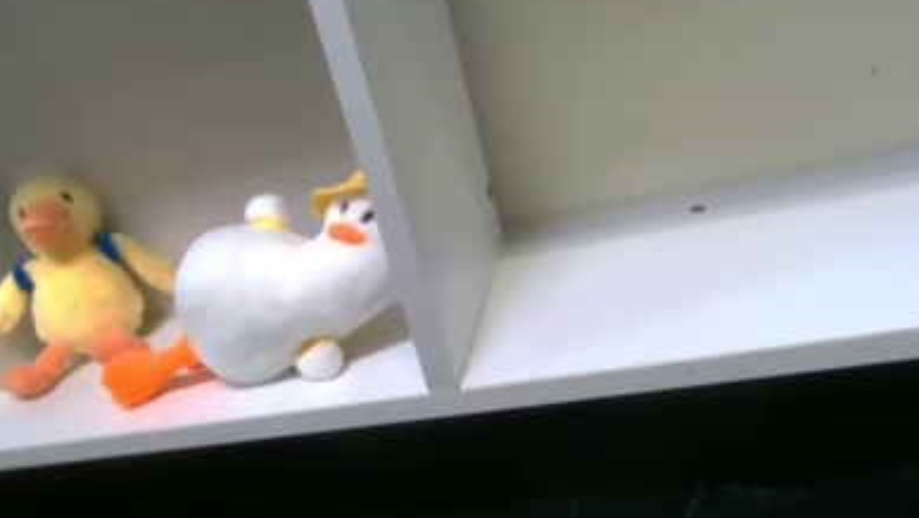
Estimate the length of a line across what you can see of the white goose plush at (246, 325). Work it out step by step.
Real size ~ 7.4 cm
Opposite edges: (224, 228), (259, 381)
Size in pixels = sqrt((259 - 224)**2 + (381 - 228)**2) = 157 px
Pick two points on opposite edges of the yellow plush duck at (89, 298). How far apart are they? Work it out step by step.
Real size ~ 8.5 cm
Opposite edges: (3, 279), (142, 310)
Size in pixels = sqrt((142 - 3)**2 + (310 - 279)**2) = 142 px
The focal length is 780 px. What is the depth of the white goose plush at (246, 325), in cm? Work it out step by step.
Distance = focal length * real size / size in pixels = 780 * 7.4 / 157 = 36.8 cm
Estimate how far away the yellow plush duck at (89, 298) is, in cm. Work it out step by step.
Distance = focal length * real size / size in pixels = 780 * 8.5 / 142 = 46.7 cm
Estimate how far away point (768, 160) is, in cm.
44.4
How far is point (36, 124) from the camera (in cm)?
48.4
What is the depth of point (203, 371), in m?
0.412
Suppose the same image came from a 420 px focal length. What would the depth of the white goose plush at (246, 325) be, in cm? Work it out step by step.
Distance = focal length * real size / size in pixels = 420 * 7.4 / 157 = 19.8 cm
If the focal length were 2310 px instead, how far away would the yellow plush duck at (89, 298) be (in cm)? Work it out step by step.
Distance = focal length * real size / size in pixels = 2310 * 8.5 / 142 = 138.3 cm
